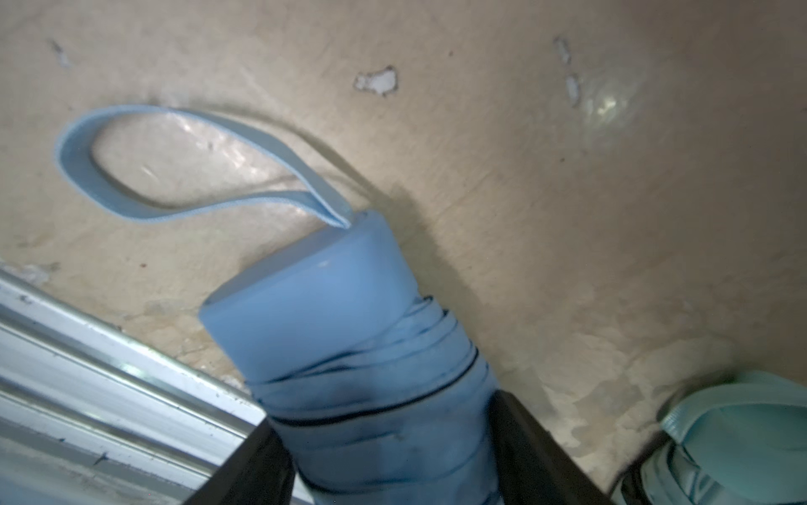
Compute the distance between the fingertips and the mint umbrella near (x=720, y=437). Answer: 4.9 inches
The gripper needs to line up with the metal rail near (x=87, y=349); what side-to-side move does that take? Answer: left 4.3 inches
What's the vertical misalignment between the gripper heading and the metal rail near (x=87, y=349), seen in the wrist cam? Answer: up 0.6 inches
If the end effector travels 0.9 inches straight along where it's pointed, does it stop short of the metal rail near (x=87, y=349)? Write 1 for yes and 0 for no. Answer: 0
